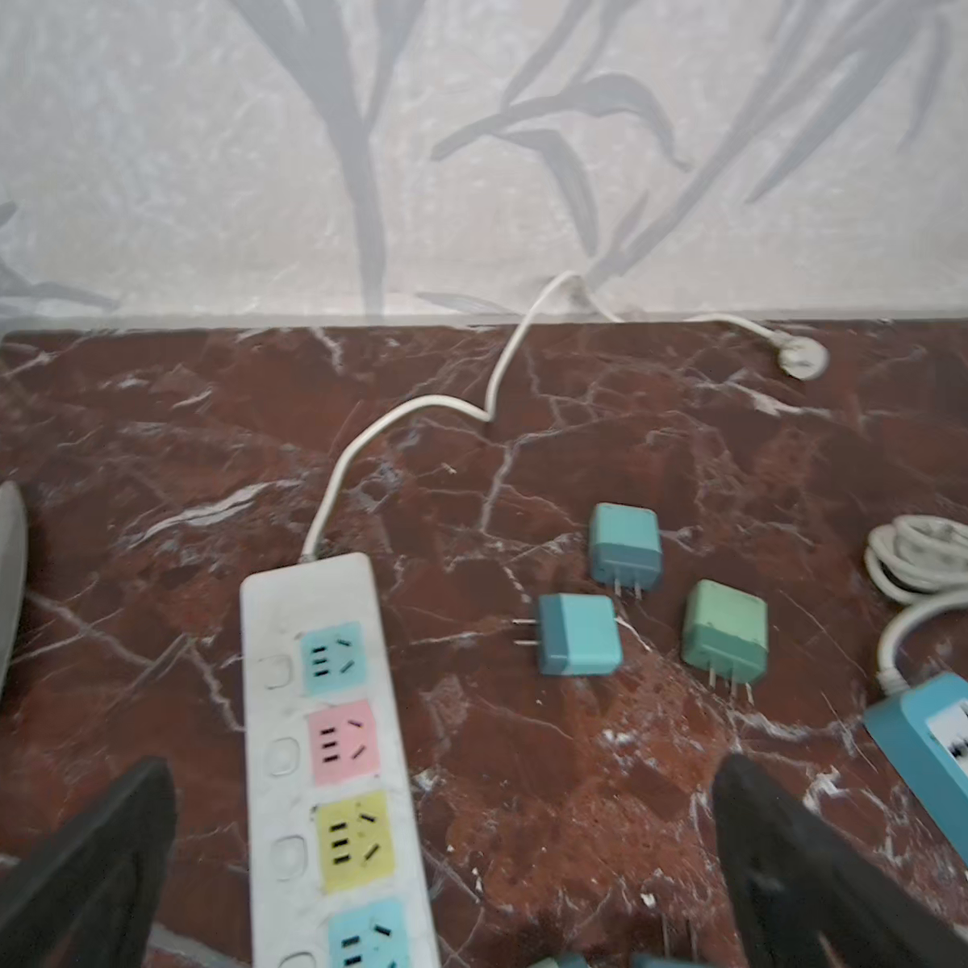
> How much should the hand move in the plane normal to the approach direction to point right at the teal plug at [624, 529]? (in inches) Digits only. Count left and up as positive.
[-4.8, -4.1]
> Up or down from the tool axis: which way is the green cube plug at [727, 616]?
down
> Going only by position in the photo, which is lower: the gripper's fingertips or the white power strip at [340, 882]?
The white power strip at [340, 882]
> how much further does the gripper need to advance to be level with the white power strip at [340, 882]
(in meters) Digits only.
0.084
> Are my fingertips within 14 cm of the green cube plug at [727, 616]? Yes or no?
No
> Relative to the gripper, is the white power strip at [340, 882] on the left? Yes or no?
Yes
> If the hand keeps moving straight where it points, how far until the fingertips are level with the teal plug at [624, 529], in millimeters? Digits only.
249
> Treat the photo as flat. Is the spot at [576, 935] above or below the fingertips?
Below
